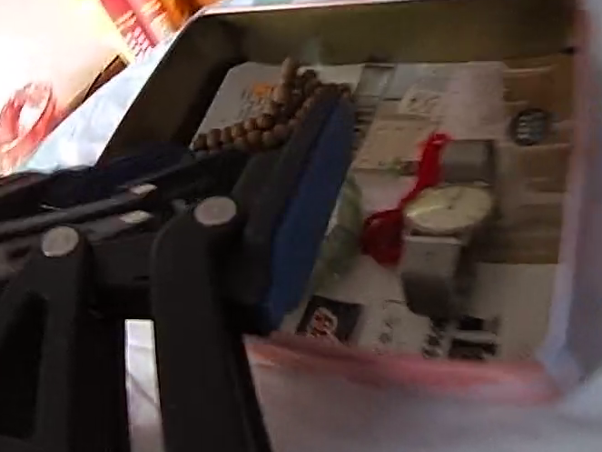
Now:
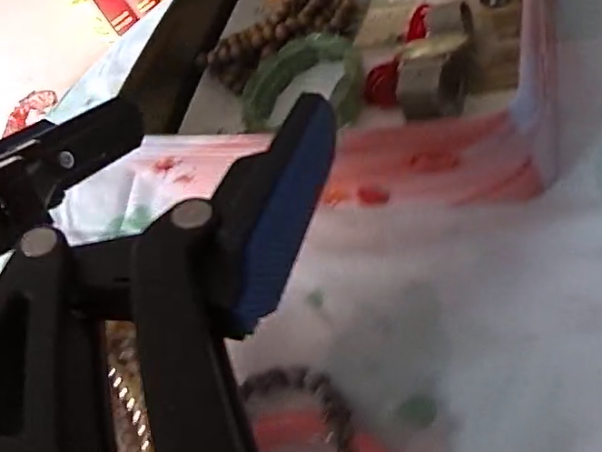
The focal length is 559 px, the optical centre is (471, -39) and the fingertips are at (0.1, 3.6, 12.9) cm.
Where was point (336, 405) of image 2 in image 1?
out of view
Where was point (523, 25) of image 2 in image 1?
[559, 189]
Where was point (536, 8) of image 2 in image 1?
[575, 163]
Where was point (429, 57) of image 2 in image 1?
[443, 231]
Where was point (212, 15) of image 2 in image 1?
[195, 91]
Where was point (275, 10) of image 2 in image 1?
[262, 111]
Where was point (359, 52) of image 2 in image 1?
[358, 176]
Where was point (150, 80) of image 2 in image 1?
[127, 156]
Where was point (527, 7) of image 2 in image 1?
[566, 163]
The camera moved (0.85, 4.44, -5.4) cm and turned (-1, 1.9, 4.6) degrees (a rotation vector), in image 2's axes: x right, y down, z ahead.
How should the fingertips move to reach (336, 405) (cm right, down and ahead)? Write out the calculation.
Match in image 1: out of view, so can't triangulate
Depth ~ 12.7 cm
Right of the camera ~ -4.1 cm
Down from the camera ~ 13.6 cm
From the fingertips = (right, down, depth) - fingertips = (-4.1, 13.6, 12.7) - (0.1, 3.6, 12.9) = (-4.2, 10.0, -0.2) cm
If I closed now, would that point be between the fingertips? no
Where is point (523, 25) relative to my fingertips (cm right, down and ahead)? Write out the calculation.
Match in image 1: (559, 189)
Lens distortion: too large to triangulate
Depth ~ 18.7 cm
Right of the camera = (x - centre x) * depth / focal length = (523 - 471) * 18.7 / 559 = 1.7 cm
Down from the camera = (y - centre y) * depth / focal length = (25 - (-39)) * 18.7 / 559 = 2.1 cm
From the fingertips = (right, down, depth) - fingertips = (1.7, 2.1, 18.7) - (0.1, 3.6, 12.9) = (1.6, -1.5, 5.8) cm
If I closed now, would that point be between the fingertips? no
